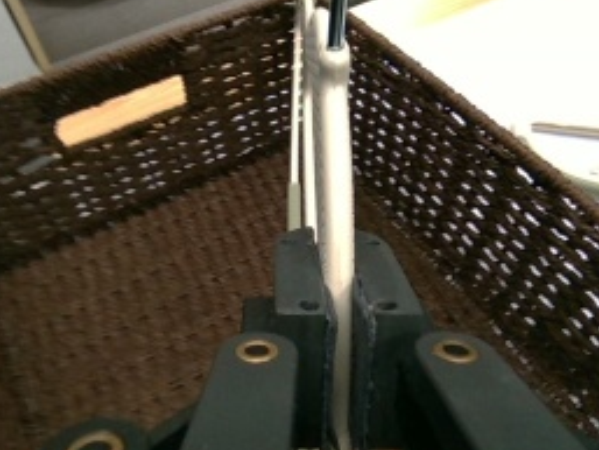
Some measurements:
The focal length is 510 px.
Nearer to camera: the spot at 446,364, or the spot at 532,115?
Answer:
Should be the spot at 446,364.
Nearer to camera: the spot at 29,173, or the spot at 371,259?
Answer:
Should be the spot at 371,259.
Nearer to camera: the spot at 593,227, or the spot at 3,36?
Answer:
Should be the spot at 593,227.
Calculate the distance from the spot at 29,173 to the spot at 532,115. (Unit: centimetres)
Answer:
The distance is about 37.3 centimeters.
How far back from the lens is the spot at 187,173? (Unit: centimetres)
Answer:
Looks like 36.0 centimeters.
